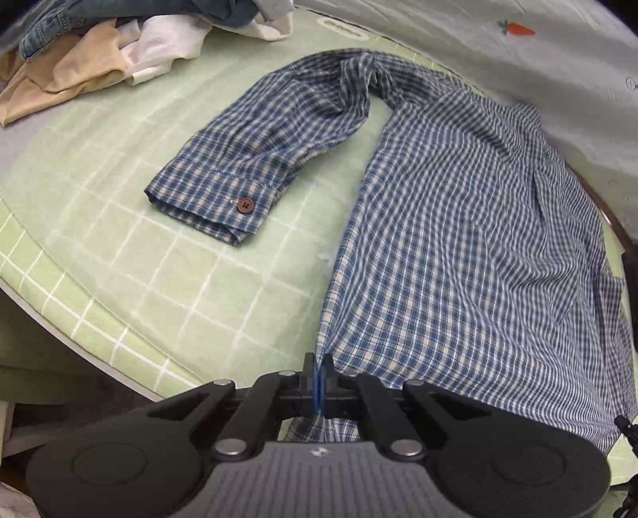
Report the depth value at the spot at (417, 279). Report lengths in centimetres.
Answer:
approximately 24.5 centimetres
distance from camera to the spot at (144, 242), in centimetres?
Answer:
approximately 19.9 centimetres
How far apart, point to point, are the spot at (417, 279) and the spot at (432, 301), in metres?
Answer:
approximately 0.023 metres
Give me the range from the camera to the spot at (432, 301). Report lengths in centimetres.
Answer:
approximately 24.2 centimetres
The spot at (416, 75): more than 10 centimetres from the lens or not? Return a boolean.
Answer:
true
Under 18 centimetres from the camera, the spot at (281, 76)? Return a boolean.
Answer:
false
